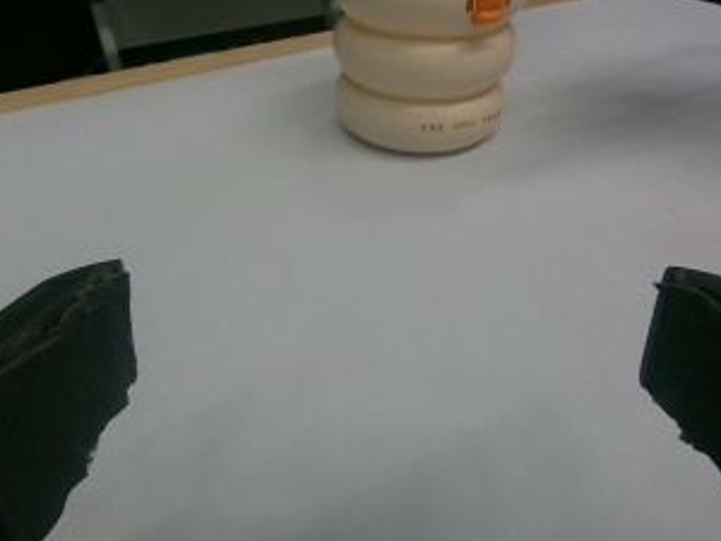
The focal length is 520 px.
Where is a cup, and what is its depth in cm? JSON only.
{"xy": [424, 66], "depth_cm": 26.3}
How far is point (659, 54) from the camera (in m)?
0.426
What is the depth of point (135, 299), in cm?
21.2
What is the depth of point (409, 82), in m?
0.270
